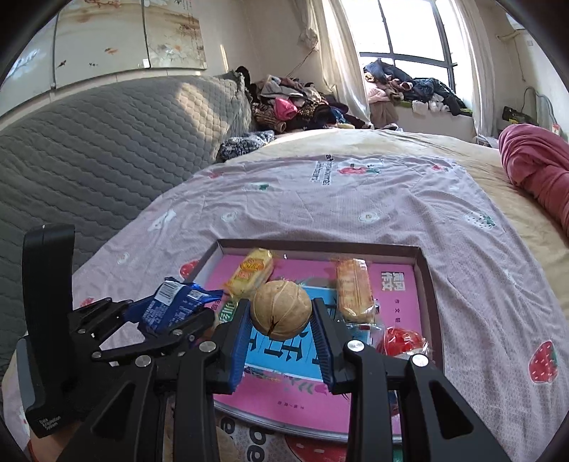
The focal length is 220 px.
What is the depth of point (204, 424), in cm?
4.3
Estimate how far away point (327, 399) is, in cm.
15.8
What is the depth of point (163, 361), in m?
0.07
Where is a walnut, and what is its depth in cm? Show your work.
Position in the image: (280, 309)
Edge pixels: (250, 312), (311, 308)
Size in the image = √((311 − 250)² + (312 − 308)²) = 61 px
Actual size ≈ 3.1 cm
Depth = focal length × actual size / size in the image = 220 × 3.1 / 61 = 11.2 cm
